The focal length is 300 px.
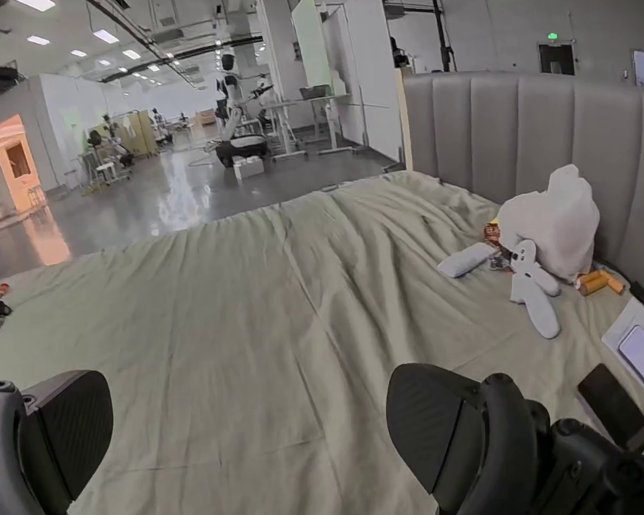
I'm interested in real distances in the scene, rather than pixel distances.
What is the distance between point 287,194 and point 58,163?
18.646 ft

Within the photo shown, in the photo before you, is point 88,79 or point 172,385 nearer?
point 172,385

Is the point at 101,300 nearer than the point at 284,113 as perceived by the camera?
Yes

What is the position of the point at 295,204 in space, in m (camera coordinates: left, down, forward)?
(0.083, -0.171, 0.953)

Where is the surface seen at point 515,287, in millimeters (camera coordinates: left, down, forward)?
(-341, 57, 465)

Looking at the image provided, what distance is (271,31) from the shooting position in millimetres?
4339

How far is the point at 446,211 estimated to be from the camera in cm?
74.5

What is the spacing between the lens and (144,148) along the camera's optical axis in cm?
543.9

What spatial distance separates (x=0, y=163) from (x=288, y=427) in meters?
7.855

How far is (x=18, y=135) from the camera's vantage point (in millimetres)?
3754

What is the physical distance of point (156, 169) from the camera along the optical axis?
4.695m

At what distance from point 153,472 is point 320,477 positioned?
197mm

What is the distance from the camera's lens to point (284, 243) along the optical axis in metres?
0.736

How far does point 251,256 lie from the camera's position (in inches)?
27.62

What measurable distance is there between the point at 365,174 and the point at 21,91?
7.159 m

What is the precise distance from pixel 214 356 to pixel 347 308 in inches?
9.11

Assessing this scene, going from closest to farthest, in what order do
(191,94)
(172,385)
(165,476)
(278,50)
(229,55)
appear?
(165,476), (172,385), (229,55), (278,50), (191,94)

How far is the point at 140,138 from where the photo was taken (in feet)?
17.444

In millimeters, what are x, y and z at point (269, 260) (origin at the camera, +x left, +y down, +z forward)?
(120, 8, 679)

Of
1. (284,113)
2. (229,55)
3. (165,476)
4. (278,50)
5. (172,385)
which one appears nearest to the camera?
(165,476)

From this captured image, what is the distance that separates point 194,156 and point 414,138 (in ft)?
16.070

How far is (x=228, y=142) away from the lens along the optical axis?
3.596 metres

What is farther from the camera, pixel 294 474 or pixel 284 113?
pixel 284 113
